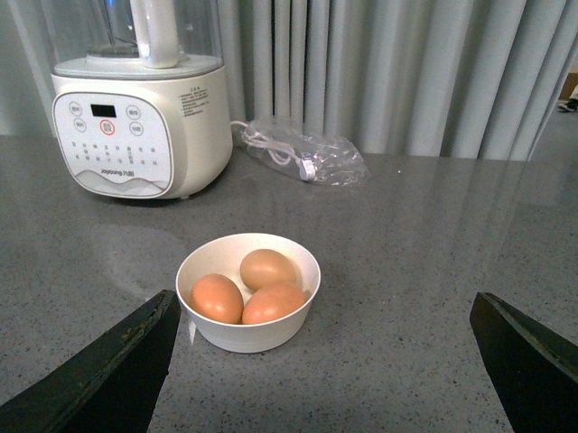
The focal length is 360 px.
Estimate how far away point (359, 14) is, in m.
0.606
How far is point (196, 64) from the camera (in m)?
0.468
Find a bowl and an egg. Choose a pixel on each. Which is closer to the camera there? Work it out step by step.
Bowl: pixel (219, 256), depth ≈ 34.3 cm
Egg: pixel (215, 298), depth ≈ 28.4 cm
Compare the depths: 28.4 < 34.3
Closer to the camera: egg
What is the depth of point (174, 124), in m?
0.430
